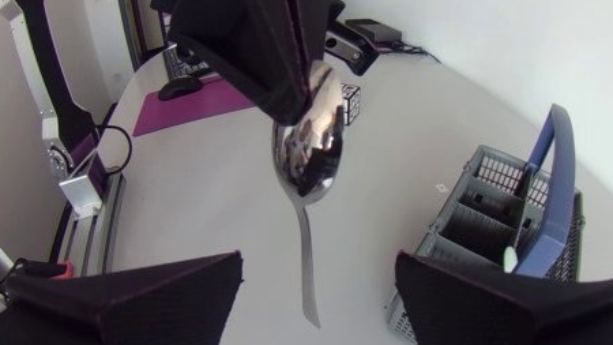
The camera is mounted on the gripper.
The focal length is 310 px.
What's the distance to the metal spoon at <307, 154> from the camera position? Reply in plain English.

It's roughly 9.5 centimetres from the lens.

So which is further, the spot at <380, 299> or the spot at <102, 22>? Reply in plain English.

The spot at <102, 22> is farther.

Depth to the spot at <281, 36>, please. Reply in plain English.

Looks like 9.0 centimetres.

From where the camera sits, does the spot at <243, 242> lie nearer than the spot at <294, 90>?

no

